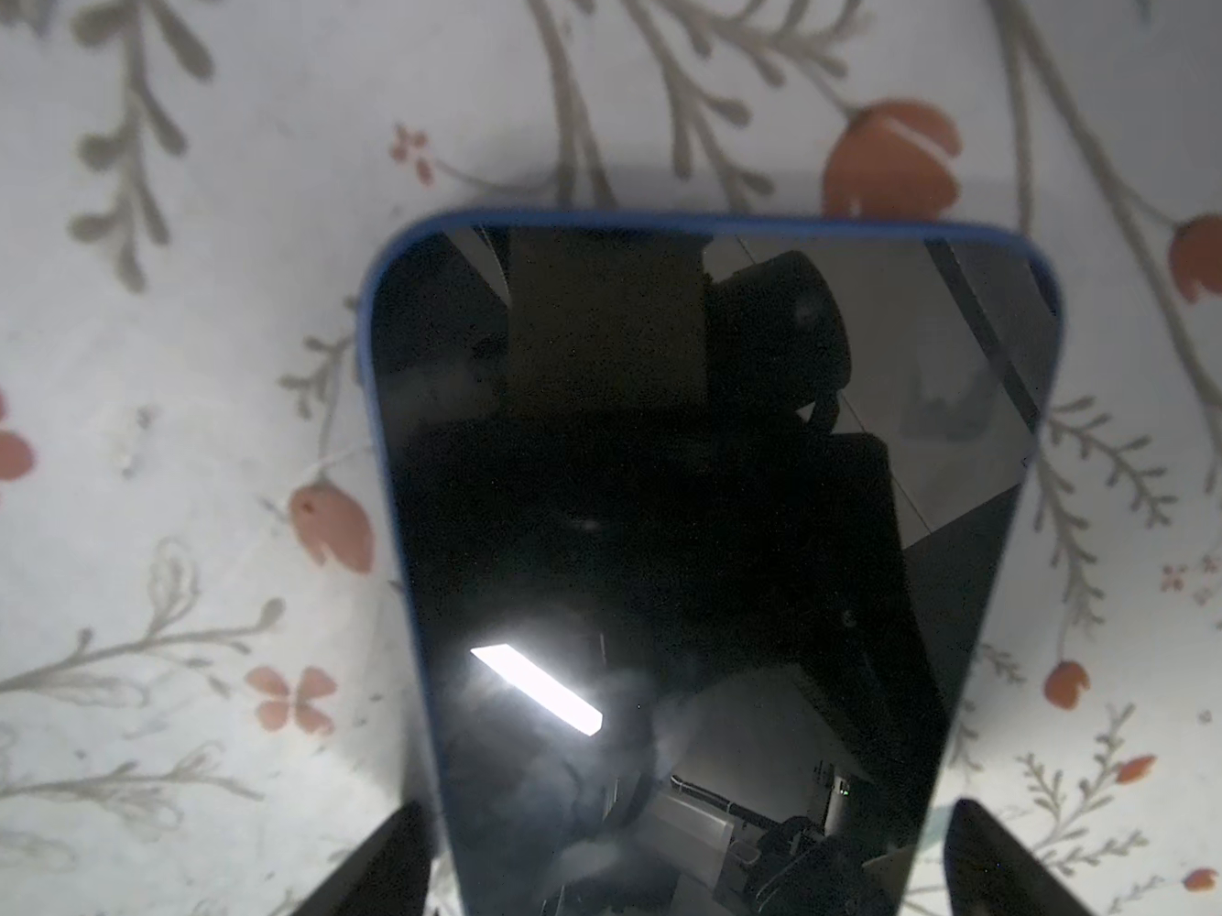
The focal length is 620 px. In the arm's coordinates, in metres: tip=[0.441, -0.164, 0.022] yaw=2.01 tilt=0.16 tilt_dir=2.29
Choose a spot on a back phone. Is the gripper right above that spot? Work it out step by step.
Back phone: pixel (697, 506)
Going straight down, the gripper lands at: (679, 822)
Offset right in the picture ≈ 0.003 m
Offset up in the picture ≈ 0.051 m
Picture right, in the arm's axes = (cos(yaw), sin(yaw)) = (cos(2.01), sin(2.01)) = (-0.425, 0.905)
Picture up, in the arm's axes = (-sin(yaw), cos(yaw)) = (-0.905, -0.425)
Move = offset right · picture right + offset up · picture up = 0.003 · (-0.425, 0.905) + 0.051 · (-0.905, -0.425) = (-0.047, -0.019) m
Goal = tip + move = (0.441, -0.164) + (-0.047, -0.019) = (0.394, -0.183) m
Length of the move = √((-0.047)² + (-0.019)²) = 0.051 m
Lined up (within 0.02 m)? 0.051 ≥ 0.02, so no
